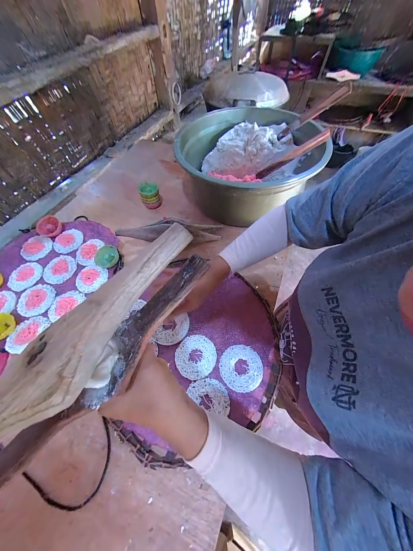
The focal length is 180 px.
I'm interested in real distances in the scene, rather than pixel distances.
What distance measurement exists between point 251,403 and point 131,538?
0.243 meters

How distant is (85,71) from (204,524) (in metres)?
1.205

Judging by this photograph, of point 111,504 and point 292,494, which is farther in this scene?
point 111,504

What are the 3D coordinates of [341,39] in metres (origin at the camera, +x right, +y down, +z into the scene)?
(0.927, -1.616, 1.240)

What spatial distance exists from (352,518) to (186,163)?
593 millimetres

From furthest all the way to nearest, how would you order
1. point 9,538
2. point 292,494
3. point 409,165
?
point 9,538, point 292,494, point 409,165

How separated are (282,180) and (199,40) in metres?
1.307

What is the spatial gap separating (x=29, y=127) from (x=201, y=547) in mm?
1033

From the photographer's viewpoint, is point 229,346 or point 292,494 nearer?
point 292,494

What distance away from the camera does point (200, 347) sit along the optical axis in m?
0.374

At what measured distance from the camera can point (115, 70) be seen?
704 mm

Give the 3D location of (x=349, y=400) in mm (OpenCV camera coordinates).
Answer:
(152, 133, 193)

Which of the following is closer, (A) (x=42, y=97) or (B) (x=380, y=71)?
(A) (x=42, y=97)

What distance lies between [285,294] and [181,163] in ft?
3.938

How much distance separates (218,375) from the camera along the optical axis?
13.76 inches

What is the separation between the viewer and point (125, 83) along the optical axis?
0.783m

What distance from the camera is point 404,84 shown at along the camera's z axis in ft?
4.246

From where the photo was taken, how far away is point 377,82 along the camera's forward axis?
1430mm

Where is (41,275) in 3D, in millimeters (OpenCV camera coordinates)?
(-418, 0, 457)

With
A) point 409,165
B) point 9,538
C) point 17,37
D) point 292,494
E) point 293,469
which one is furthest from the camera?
point 17,37

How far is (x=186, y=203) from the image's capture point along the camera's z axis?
0.638 m

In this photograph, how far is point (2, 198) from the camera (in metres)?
0.572

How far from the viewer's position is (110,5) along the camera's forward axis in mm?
614
